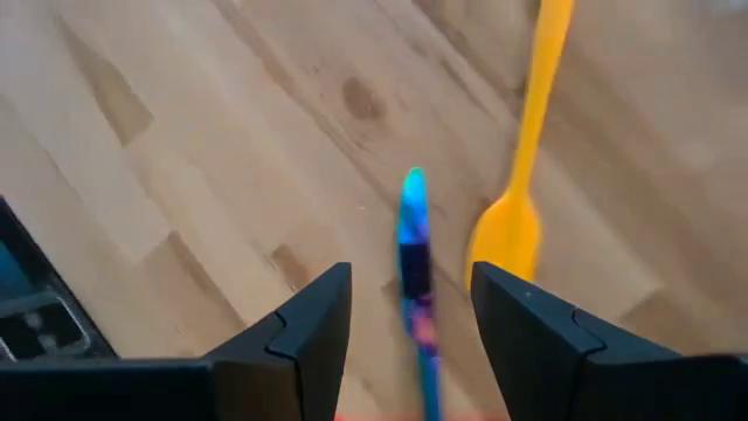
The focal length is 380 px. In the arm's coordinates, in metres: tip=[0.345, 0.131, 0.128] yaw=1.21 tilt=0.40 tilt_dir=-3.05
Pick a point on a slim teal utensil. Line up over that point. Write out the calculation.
Slim teal utensil: pixel (416, 271)
Going straight down, the gripper lands at: (437, 240)
Error right in the picture ≈ -0.013 m
Error up in the picture ≈ -0.020 m
Picture right, in the arm's axes = (cos(yaw), sin(yaw)) = (cos(1.21), sin(1.21)) = (0.353, 0.936)
Picture up, in the arm's axes = (-sin(yaw), cos(yaw)) = (-0.936, 0.353)
Move = error right × picture right + error up × picture up = -0.013 × (0.353, 0.936) + (-0.020) × (-0.936, 0.353) = (0.014, -0.019) m
New position = tip + move = (0.345, 0.131) + (0.014, -0.019) = (0.359, 0.112) m
Distance to move = √(0.014² + (-0.019)²) = 0.024 m
Lined up before the move (within 0.02 m)? 0.024 ≥ 0.02, so no
